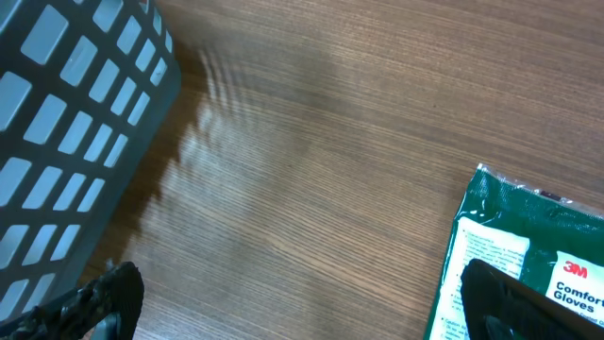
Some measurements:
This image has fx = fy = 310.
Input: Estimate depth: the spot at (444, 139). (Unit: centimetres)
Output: 26.8 centimetres.
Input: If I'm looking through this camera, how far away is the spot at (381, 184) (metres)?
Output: 0.263 metres.
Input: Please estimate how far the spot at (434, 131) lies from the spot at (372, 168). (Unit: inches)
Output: 2.6 inches.
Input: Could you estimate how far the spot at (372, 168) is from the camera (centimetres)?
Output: 26.7 centimetres.
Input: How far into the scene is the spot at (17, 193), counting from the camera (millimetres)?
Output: 164 millimetres.
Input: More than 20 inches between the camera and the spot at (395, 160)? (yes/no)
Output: No.
